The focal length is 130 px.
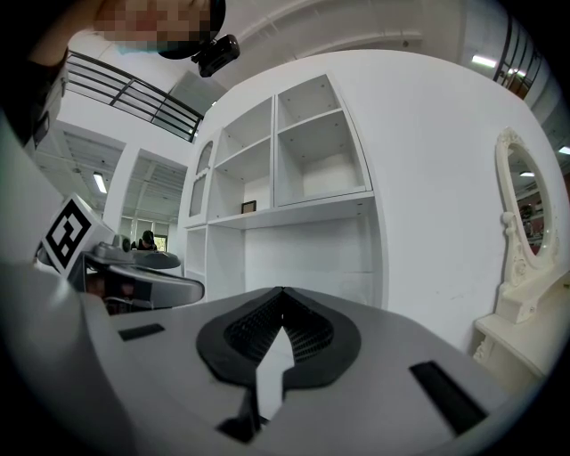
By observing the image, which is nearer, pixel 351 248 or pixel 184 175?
pixel 351 248

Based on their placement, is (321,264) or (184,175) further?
(184,175)

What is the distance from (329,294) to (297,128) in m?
0.679

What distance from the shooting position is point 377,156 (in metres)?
0.485

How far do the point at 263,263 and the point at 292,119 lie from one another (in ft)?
2.661

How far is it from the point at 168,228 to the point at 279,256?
5940 mm

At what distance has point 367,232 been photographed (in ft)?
1.604

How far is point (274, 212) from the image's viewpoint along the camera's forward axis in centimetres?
42.8

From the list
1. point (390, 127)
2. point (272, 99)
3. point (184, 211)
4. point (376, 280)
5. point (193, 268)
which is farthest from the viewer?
point (184, 211)

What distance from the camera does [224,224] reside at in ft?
2.086

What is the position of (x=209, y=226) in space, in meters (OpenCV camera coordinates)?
(-0.371, 0.018, 0.613)

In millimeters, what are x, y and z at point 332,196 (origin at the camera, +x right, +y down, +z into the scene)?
(123, -69, 332)

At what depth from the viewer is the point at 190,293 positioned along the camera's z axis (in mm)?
111

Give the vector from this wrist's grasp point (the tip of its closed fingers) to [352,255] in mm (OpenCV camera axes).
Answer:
(282, 78, 402)

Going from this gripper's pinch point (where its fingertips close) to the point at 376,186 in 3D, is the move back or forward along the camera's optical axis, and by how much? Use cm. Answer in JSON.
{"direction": "forward", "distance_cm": 17.7}

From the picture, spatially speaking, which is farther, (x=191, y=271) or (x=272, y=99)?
(x=191, y=271)

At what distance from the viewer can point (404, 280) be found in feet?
1.244

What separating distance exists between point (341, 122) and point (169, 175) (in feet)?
9.706

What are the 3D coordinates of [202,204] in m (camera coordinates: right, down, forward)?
(-0.433, -0.099, 0.640)

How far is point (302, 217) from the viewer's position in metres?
0.513

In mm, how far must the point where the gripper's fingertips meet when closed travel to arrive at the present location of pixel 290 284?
570

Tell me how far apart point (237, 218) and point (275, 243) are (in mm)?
269

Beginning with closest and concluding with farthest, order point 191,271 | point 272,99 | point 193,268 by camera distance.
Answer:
1. point 272,99
2. point 191,271
3. point 193,268

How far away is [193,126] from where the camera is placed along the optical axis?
6.270ft

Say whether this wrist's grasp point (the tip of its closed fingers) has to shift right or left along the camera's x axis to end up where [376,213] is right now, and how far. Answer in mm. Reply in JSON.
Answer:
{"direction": "right", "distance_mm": 228}

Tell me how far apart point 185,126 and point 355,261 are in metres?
3.132

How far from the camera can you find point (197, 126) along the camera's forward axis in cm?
196.8
